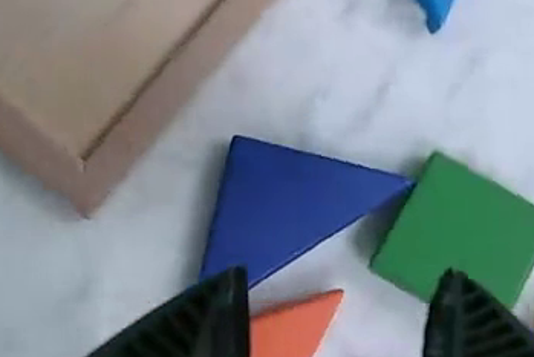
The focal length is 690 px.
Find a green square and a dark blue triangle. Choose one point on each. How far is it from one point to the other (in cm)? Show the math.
Green square: at (464, 227), depth: about 17.7 cm
Dark blue triangle: at (280, 204), depth: about 17.2 cm
Gap in the image plane: about 4.7 cm
Depth gap = 17.7 - 17.2 = 0.5 cm
Straight-line distance = sqrt(gap in the image plane^2 + depth gap^2) = sqrt(4.7^2 + 0.5^2) = 4.7 cm
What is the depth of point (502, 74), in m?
0.19
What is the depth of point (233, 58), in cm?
19.0
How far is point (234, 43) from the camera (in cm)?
18.8
